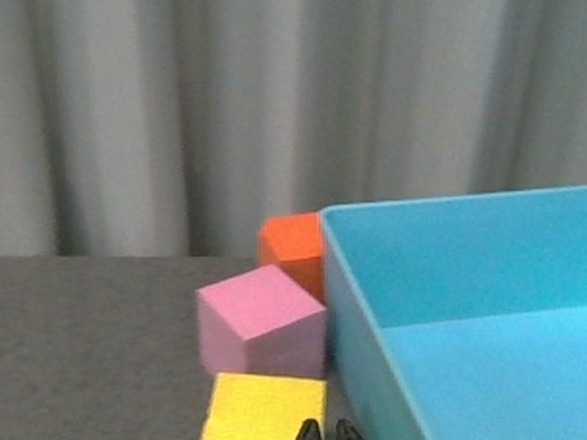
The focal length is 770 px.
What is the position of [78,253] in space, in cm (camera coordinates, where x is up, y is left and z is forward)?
(-3.1, 19.5, 68.4)

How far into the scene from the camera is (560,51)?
0.63m

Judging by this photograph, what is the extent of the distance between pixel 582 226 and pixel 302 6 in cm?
25.4

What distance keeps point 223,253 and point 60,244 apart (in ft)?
0.48

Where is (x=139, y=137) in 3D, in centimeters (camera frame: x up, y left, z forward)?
(6.3, 12.0, 59.7)

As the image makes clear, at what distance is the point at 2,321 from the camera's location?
1.839ft

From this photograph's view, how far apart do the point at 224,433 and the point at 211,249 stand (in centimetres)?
32.9

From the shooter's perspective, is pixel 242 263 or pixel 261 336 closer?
pixel 261 336

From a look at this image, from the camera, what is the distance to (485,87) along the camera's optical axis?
1.944 ft

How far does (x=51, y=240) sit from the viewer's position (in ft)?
2.14

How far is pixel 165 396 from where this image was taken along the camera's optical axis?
0.49 meters

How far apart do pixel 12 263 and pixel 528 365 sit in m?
0.41

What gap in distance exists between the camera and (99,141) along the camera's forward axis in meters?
0.61

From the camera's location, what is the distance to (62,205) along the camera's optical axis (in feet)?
2.16

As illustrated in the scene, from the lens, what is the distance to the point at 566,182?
2.180 feet

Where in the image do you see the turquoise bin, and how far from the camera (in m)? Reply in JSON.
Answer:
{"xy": [553, 356], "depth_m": 0.542}

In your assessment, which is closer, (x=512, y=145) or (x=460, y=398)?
(x=460, y=398)

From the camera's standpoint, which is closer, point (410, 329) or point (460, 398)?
point (460, 398)
